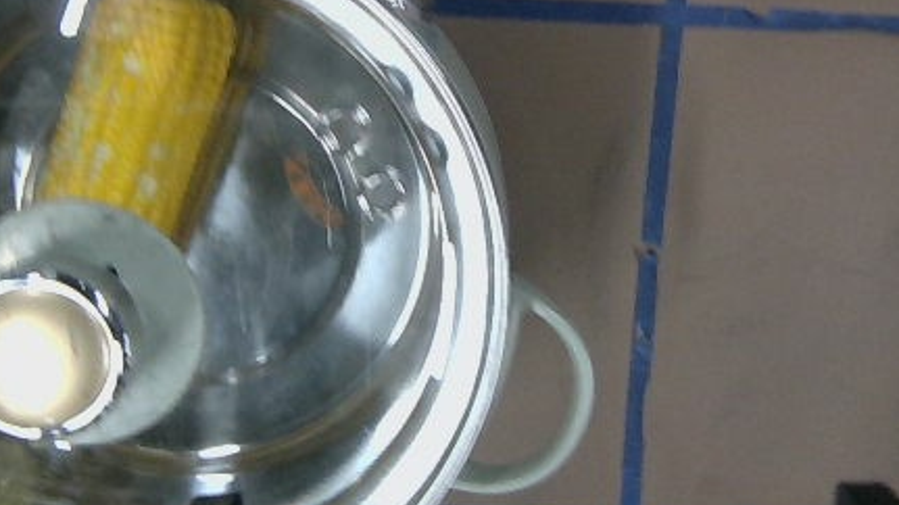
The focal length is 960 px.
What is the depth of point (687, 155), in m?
0.428
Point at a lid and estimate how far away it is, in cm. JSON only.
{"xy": [334, 286], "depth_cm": 38.9}
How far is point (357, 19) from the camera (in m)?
0.288
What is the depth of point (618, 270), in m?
0.435
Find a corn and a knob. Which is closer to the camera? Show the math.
Corn: pixel (134, 107), depth ≈ 32.3 cm
Knob: pixel (28, 357), depth ≈ 23.2 cm
Compare the depths: 23.2 < 32.3
Closer to the camera: knob
